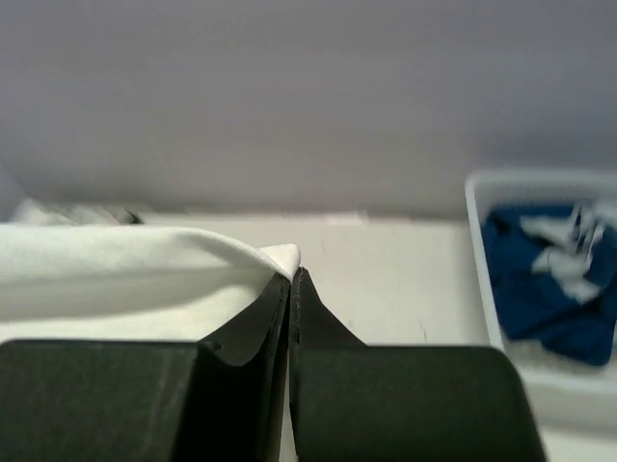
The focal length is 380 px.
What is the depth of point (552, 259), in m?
0.448
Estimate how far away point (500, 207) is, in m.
0.578
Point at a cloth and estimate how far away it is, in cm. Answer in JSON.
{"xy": [551, 255], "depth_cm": 45.2}
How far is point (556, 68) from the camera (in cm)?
48.0
